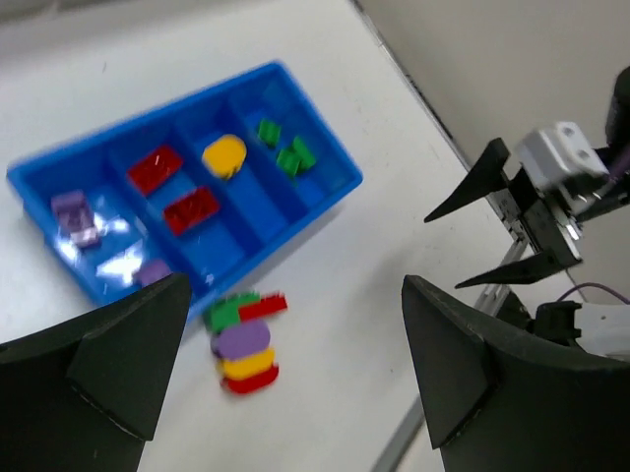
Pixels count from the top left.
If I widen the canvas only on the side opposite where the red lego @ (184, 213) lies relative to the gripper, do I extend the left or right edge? right
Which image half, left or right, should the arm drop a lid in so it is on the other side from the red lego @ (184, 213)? right
